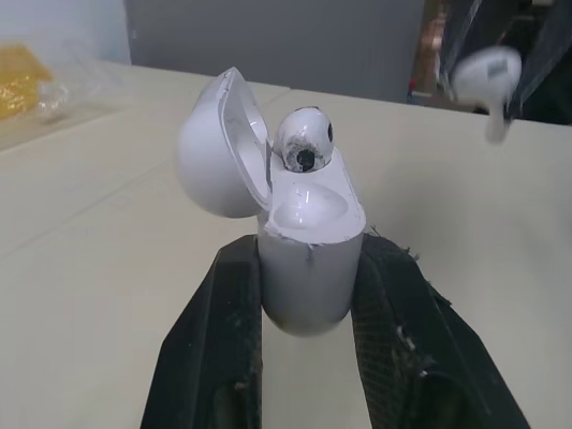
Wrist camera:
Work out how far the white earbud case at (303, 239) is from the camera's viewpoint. Around 7.2 cm.
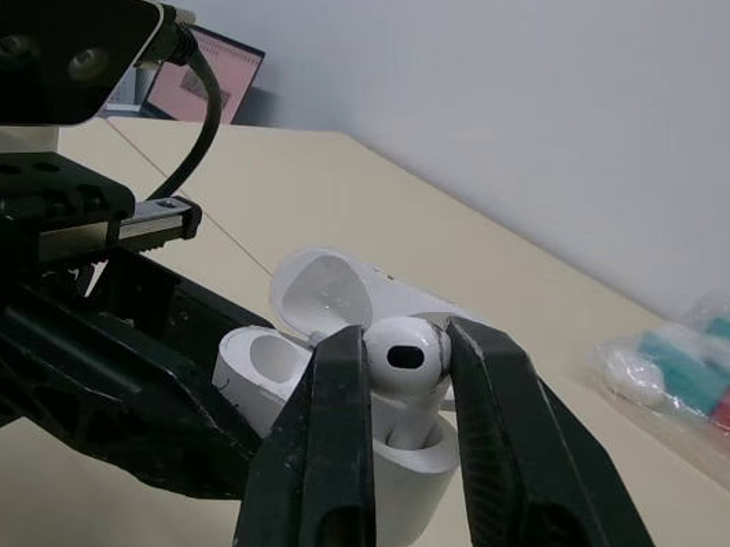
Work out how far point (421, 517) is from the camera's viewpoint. Around 9.8 cm.
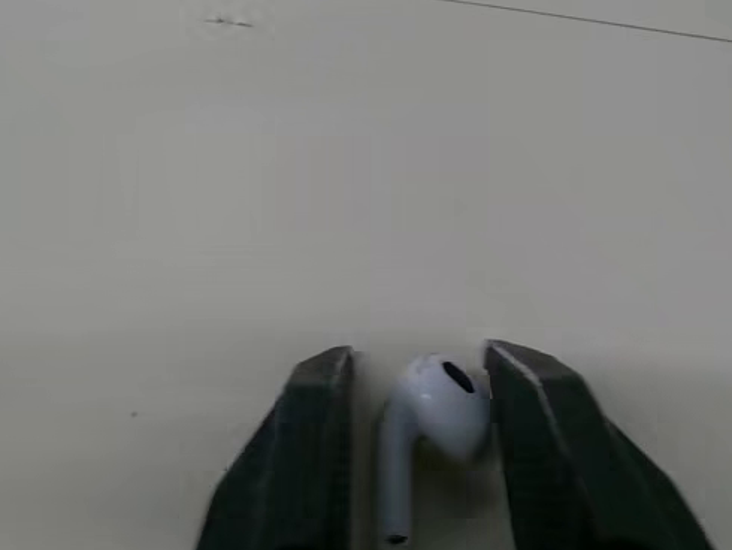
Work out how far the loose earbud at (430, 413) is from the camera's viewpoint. Around 8.8 cm.
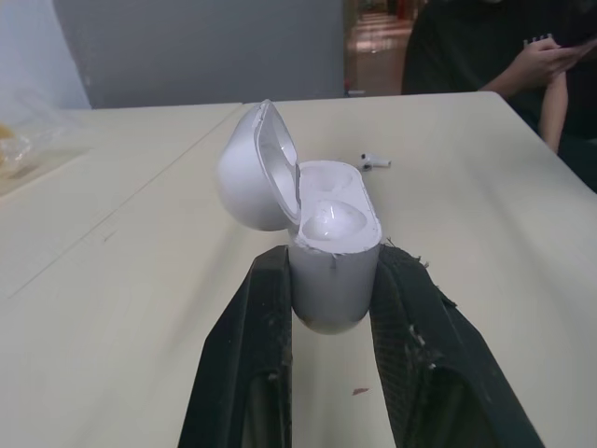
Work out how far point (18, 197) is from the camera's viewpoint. Around 36.3 cm.
